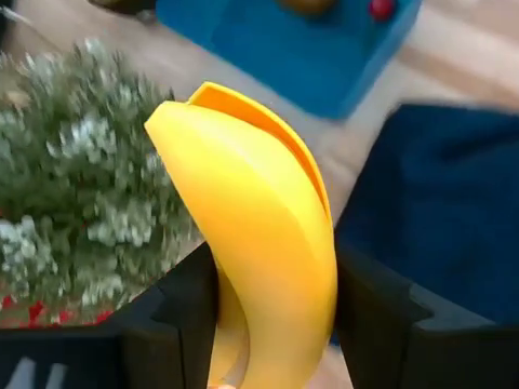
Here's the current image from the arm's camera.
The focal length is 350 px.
estimated depth of the spot at pixel (x=335, y=173) (metres): 0.297
spatial distance the spot at pixel (x=102, y=29) to the yellow banana @ (x=257, y=218) (metres): 0.426
farther from viewpoint the spot at pixel (x=335, y=161) vs the yellow banana @ (x=257, y=218): spot at pixel (x=335, y=161)
extra camera distance the spot at pixel (x=102, y=29) compared to the spot at pixel (x=264, y=193) (metres): 0.329
depth offset the spot at pixel (x=508, y=22) relative to the spot at pixel (x=403, y=365) (metres): 0.190
point-to-point distance the spot at pixel (x=404, y=99)–the spot at pixel (x=335, y=161) (metres): 0.071
range the spot at pixel (x=508, y=22) to the spot at pixel (x=403, y=365) (metres): 0.285
